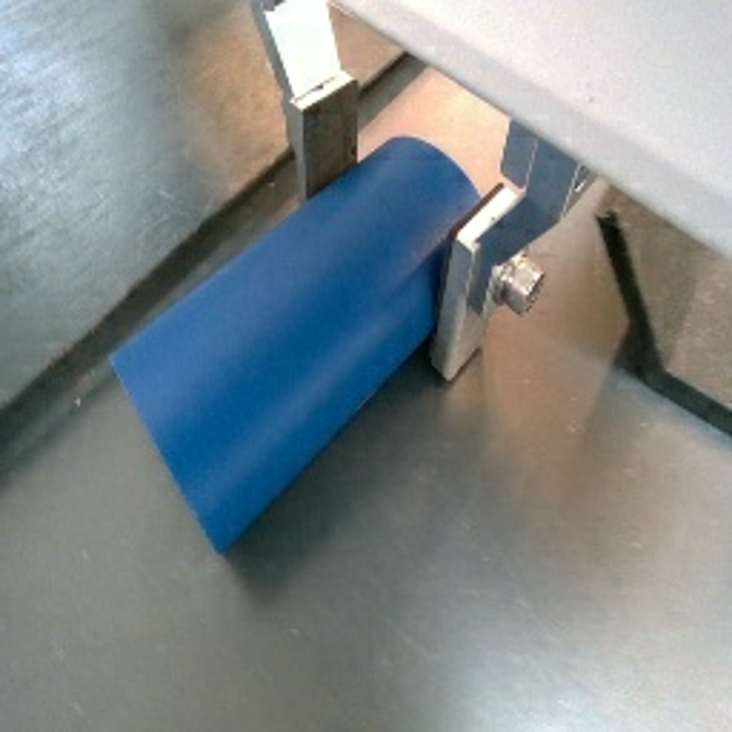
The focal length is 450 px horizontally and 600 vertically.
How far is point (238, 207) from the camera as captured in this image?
6.97 inches

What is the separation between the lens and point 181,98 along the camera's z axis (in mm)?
165

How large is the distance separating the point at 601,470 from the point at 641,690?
4.1cm

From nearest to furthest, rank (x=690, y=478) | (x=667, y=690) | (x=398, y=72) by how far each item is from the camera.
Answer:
1. (x=667, y=690)
2. (x=690, y=478)
3. (x=398, y=72)

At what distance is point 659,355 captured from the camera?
126 mm

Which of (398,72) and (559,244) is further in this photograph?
(398,72)

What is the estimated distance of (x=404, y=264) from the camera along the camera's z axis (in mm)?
129

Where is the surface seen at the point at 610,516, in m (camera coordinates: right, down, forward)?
(0.065, 0.028, 0.115)

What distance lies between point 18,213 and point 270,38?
0.286 feet

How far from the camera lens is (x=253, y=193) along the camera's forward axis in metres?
0.180

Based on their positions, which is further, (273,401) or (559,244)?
(559,244)

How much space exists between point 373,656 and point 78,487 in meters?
0.091

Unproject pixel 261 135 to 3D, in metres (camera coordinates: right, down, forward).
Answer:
(-0.039, -0.071, 0.180)

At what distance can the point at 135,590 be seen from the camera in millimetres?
112

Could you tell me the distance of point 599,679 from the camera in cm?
9.7

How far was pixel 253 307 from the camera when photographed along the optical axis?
115 mm

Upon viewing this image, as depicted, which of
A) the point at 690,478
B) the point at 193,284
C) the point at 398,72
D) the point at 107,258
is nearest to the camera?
the point at 690,478

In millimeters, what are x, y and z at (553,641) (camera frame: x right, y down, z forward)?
(45, 47, 101)

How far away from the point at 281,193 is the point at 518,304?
0.111 metres

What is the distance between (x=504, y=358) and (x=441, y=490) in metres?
0.041

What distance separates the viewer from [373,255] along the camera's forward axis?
125 mm
